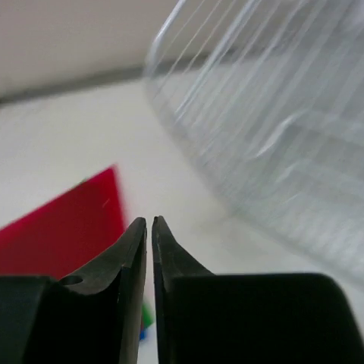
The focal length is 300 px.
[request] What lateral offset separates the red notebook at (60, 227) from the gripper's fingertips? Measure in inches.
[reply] From here, 5.7 in to the left.
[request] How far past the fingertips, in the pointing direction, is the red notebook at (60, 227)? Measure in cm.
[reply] The red notebook at (60, 227) is 16.2 cm ahead.
